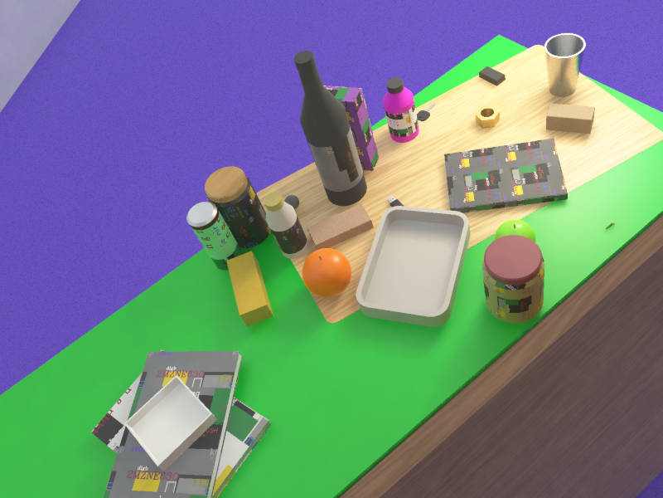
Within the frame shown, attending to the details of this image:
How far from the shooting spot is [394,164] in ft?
3.962

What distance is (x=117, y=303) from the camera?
7.345 ft

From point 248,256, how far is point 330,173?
0.200 m

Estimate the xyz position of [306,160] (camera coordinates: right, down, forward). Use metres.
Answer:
(-0.095, -0.333, 2.441)

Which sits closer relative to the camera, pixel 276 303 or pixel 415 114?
pixel 276 303

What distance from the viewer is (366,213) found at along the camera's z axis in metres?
1.122

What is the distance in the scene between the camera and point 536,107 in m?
1.209

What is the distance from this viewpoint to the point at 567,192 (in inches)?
41.68

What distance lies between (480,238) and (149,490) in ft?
2.073

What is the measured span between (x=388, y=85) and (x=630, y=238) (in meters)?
0.480

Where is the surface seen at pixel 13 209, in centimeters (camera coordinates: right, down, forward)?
(-131.8, -16.3, 268.2)

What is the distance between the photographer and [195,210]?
106.7 cm

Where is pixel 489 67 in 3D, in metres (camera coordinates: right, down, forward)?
(0.314, -0.360, 1.286)

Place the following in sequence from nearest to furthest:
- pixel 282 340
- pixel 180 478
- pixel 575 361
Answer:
1. pixel 575 361
2. pixel 180 478
3. pixel 282 340

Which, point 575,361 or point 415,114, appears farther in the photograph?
point 415,114

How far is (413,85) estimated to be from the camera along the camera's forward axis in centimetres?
255.0

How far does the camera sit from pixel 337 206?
3.869 ft

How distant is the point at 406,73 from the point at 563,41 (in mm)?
1473

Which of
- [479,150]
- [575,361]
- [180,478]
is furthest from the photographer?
[479,150]

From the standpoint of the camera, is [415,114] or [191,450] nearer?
[191,450]

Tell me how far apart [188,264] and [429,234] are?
1.443ft

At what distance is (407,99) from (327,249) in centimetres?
33.4

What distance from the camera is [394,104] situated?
1.170 metres
